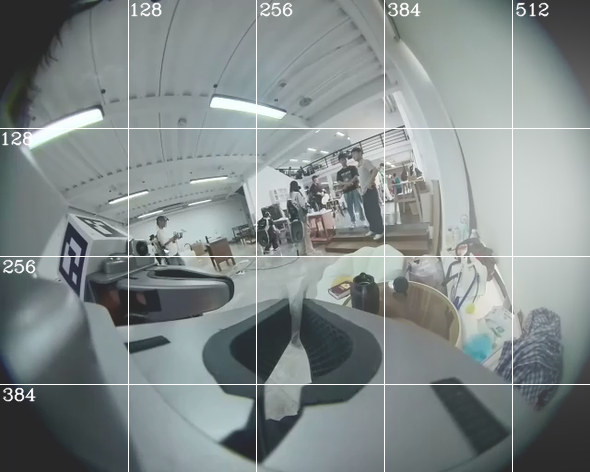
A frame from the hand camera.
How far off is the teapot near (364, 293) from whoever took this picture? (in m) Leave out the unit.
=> 0.53
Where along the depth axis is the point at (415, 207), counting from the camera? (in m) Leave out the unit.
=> 2.37
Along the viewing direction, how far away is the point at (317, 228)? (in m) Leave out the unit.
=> 3.21
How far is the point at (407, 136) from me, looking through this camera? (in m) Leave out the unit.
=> 4.65
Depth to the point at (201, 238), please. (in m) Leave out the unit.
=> 5.09
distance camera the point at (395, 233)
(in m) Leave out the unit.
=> 2.12
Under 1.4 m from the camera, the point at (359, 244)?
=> No.
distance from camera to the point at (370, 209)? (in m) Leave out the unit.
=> 2.25
